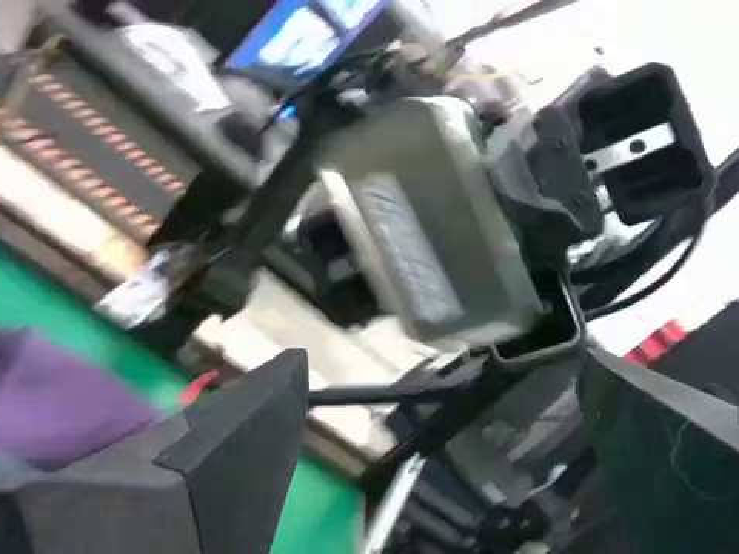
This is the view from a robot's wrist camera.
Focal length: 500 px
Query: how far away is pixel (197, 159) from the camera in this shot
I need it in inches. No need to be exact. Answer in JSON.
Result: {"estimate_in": 36}
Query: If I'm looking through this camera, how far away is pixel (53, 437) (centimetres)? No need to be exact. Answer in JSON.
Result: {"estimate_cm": 45}
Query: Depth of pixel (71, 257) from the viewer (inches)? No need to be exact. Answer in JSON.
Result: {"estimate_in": 26}
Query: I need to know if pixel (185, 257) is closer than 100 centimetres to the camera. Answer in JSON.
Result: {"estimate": true}
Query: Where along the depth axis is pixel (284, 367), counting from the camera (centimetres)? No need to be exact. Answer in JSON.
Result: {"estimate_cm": 10}
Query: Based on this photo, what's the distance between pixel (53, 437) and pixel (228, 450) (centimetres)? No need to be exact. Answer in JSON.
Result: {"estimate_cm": 48}
